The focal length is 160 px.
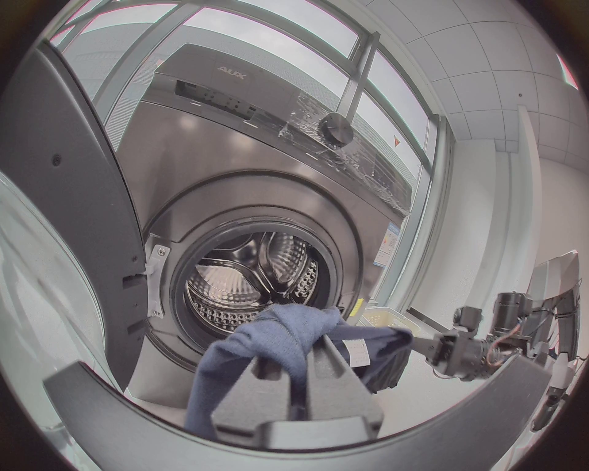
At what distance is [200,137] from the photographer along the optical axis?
0.170m

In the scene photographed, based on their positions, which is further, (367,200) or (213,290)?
(213,290)

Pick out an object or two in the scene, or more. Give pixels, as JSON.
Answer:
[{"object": "cloth", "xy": [288, 327]}]

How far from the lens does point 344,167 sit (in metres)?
0.259

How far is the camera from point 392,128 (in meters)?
1.308

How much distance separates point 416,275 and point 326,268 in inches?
80.48

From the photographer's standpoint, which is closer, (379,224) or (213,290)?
(379,224)

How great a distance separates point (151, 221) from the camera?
173 millimetres

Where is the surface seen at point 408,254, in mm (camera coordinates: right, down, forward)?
(1421, 242, 1712)

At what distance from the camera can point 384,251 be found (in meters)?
0.370

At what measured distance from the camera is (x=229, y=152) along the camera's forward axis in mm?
191

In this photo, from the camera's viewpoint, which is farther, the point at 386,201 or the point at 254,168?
the point at 386,201

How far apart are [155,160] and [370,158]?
0.361 meters

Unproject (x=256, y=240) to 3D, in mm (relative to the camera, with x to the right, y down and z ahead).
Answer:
(-130, 20, 533)

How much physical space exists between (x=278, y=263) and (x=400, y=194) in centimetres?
47.0

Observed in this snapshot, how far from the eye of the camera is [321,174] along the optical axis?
24.9 centimetres

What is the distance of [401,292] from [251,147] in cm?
219.6

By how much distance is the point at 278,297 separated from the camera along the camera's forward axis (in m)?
0.627
